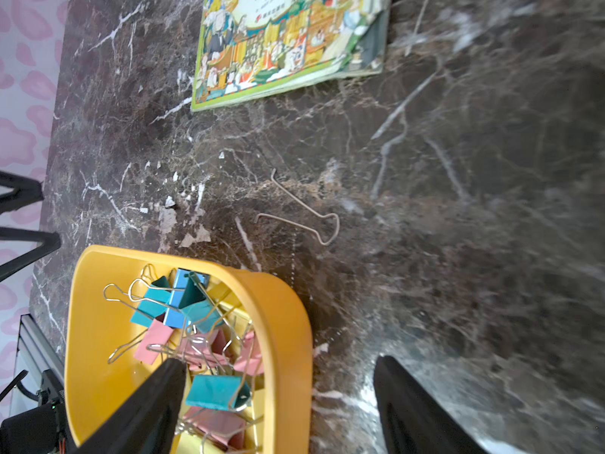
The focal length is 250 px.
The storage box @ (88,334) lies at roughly 0.226 m from the camera.
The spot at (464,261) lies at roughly 0.138 m from the camera.
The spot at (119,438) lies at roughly 0.056 m from the camera.
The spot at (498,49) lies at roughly 0.138 m from the camera.
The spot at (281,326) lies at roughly 0.133 m from the camera.
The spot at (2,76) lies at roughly 0.441 m from the camera.
